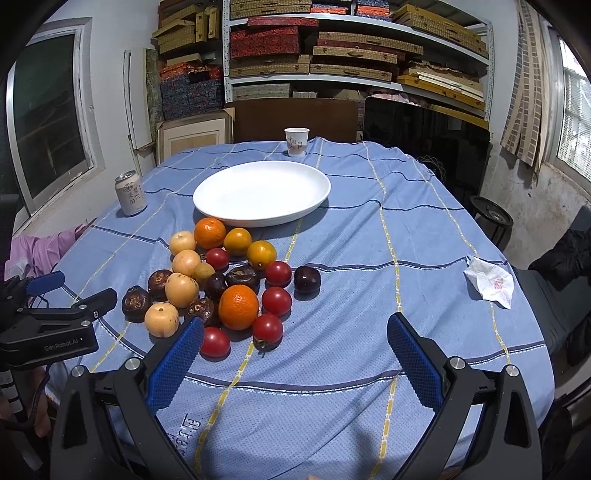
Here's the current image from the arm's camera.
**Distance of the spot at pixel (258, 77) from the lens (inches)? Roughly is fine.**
45 in from the camera.

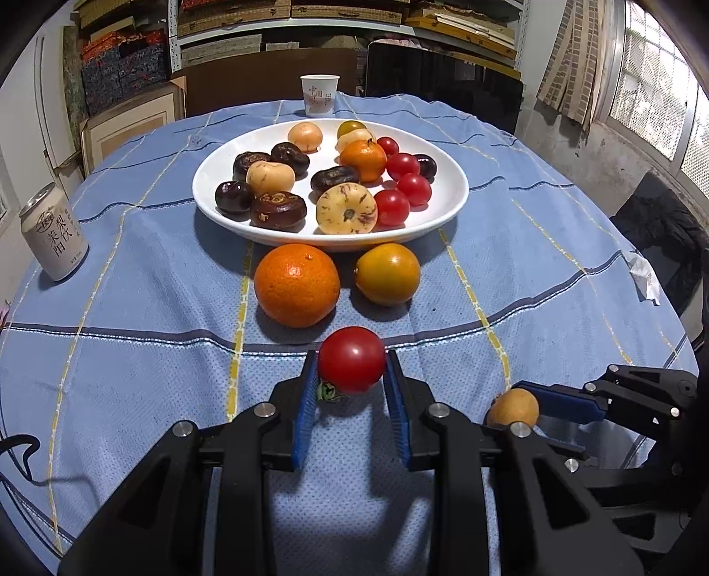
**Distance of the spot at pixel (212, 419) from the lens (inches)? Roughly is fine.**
5 in from the camera.

